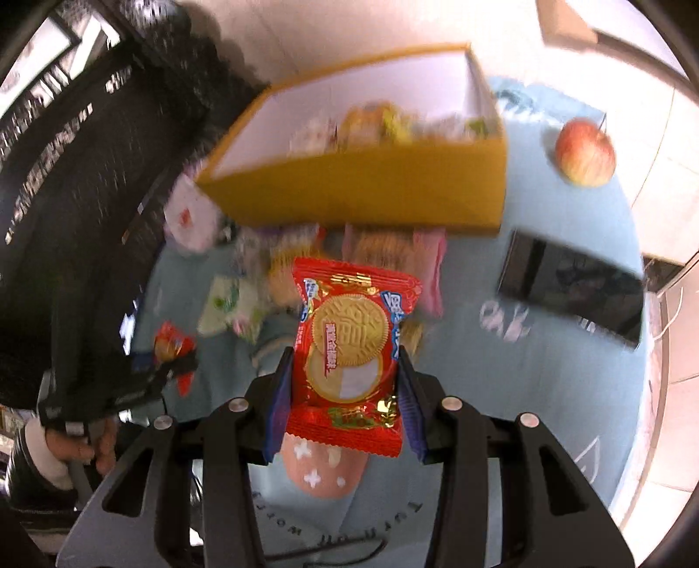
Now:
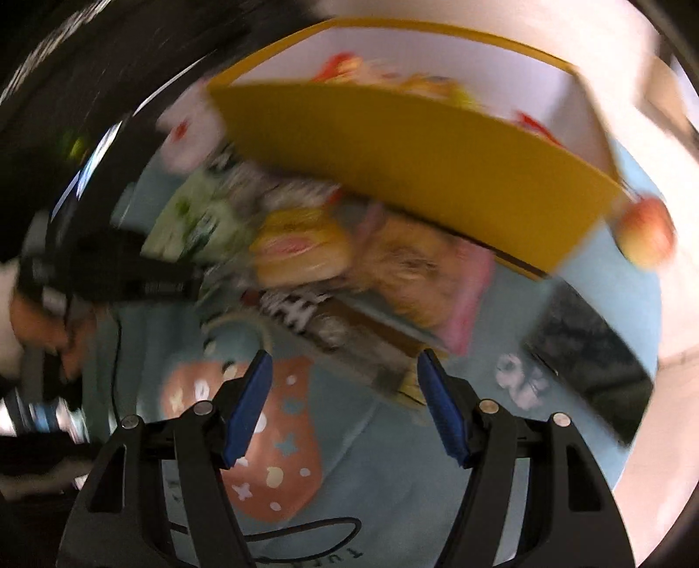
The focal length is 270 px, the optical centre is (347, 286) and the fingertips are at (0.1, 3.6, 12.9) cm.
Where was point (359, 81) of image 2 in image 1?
[303, 145]
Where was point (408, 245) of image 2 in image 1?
[377, 251]
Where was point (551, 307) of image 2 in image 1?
[513, 252]
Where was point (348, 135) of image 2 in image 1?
[308, 189]
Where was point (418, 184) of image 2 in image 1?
[369, 205]
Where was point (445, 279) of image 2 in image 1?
[411, 267]
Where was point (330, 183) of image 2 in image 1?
[312, 224]
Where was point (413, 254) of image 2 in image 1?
[382, 257]
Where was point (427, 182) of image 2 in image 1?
[373, 201]
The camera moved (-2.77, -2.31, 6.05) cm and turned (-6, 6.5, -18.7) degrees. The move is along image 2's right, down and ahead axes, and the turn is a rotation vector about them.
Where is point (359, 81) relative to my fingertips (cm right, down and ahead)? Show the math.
In image 1: (303, 145)
Lens distortion: too large to triangulate
Estimated depth ≈ 15.6 cm
Right of the camera ≈ 0.9 cm
Down from the camera ≈ -15.1 cm
Offset = (right, down, depth) - fingertips = (0.9, -15.1, 15.6) - (0.1, 3.6, 12.9) = (0.8, -18.7, 2.7) cm
Between the fingers? no
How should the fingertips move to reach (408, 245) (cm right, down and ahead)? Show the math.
In image 1: (377, 251)
Lens distortion: small
With the camera's turn undone = (377, 251) rotated by (6, -6.5, 18.7) degrees = (361, 229)
Parallax in x = 361 - 408 = -47 px
Pixels from centre = 361 - 347 = 14 px
Depth = (focal length · move right - pixels from centre · move ahead) / parallax = (270 · (-2.77) - 14 · 6.05) / (-47) = (-747.9 - 84.7) / (-47) = -832.6 / (-47) = 17.7 cm
Right of the camera ≈ 4.1 cm
Down from the camera ≈ -2.8 cm
Offset = (right, down, depth) - fingertips = (4.1, -2.8, 17.7) - (0.1, 3.6, 12.9) = (4.0, -6.4, 4.8) cm
Between the fingers? no
